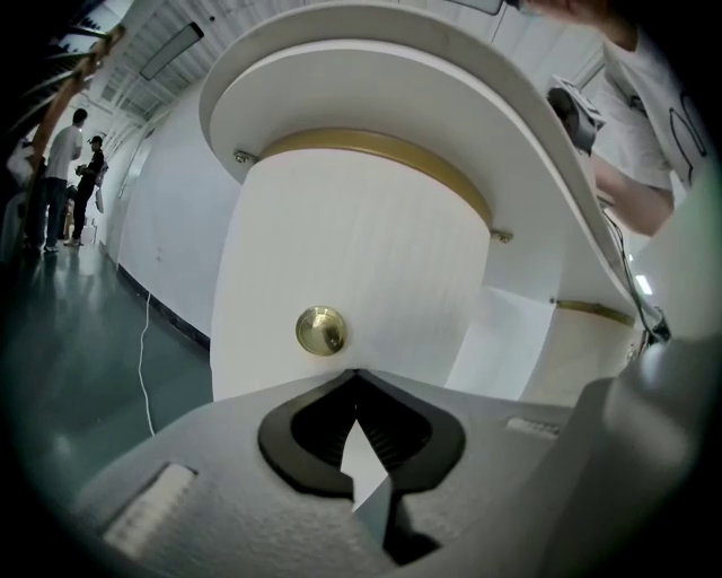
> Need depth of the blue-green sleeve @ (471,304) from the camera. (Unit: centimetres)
I can't spot any blue-green sleeve.
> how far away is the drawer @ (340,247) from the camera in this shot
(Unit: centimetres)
9.8 centimeters.
